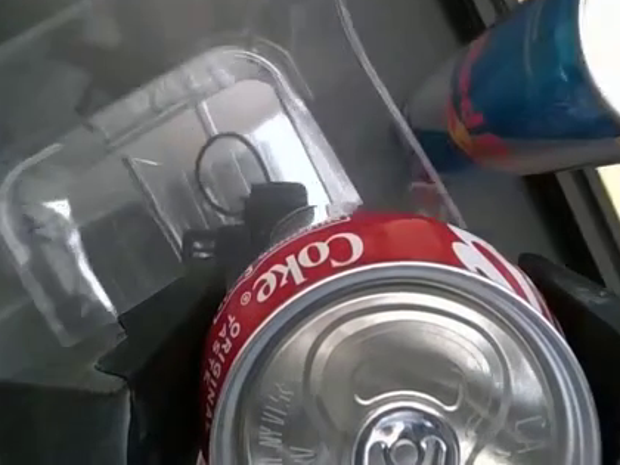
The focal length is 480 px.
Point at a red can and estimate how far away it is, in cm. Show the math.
Location: (387, 355)
Opposite edges: (207, 338), (564, 338)
Apparent span = 564 - 207 = 357 px
Real span ≈ 5.2 cm
Depth = focal length · real span / apparent span = 480 · 5.2 / 357 = 7.0 cm
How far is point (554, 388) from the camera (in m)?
0.064
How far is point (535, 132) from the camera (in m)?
0.123
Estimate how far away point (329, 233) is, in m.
0.076
